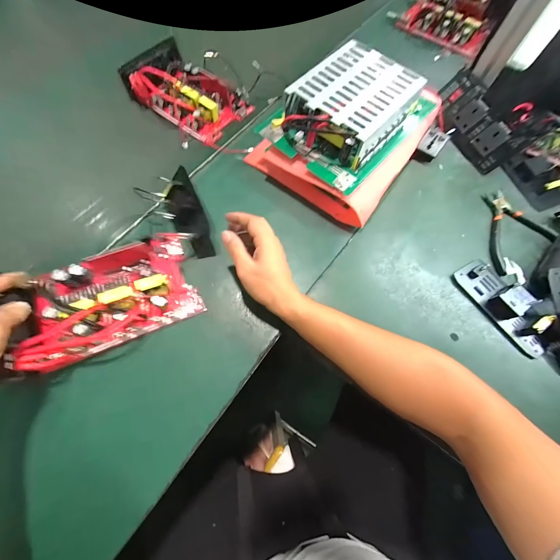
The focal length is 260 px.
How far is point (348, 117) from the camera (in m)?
0.37
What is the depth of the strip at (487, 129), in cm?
47.3
